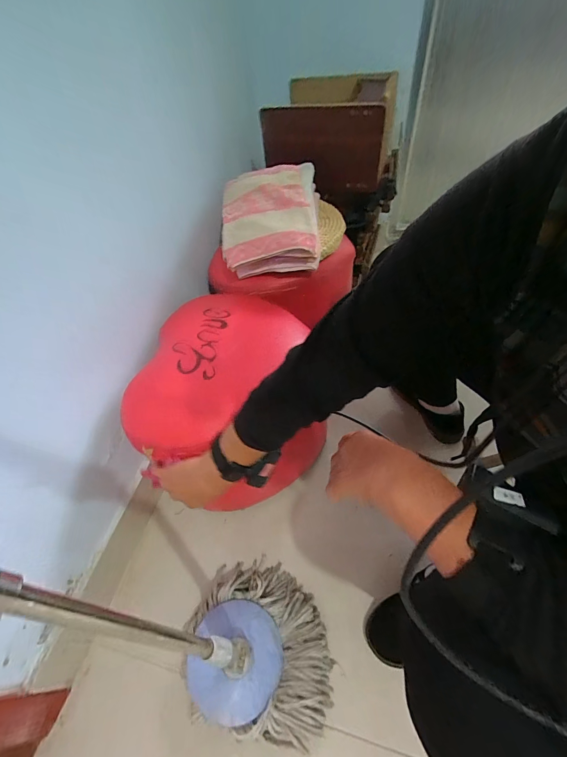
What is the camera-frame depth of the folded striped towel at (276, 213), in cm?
76.3
